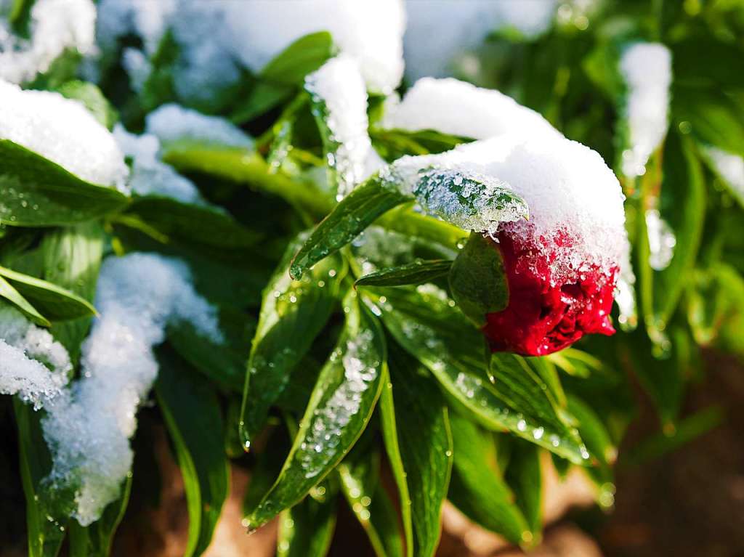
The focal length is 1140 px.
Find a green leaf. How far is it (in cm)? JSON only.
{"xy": [332, 410], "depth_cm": 41.7}
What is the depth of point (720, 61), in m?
0.571
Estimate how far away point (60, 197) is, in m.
0.422
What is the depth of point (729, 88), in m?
0.572
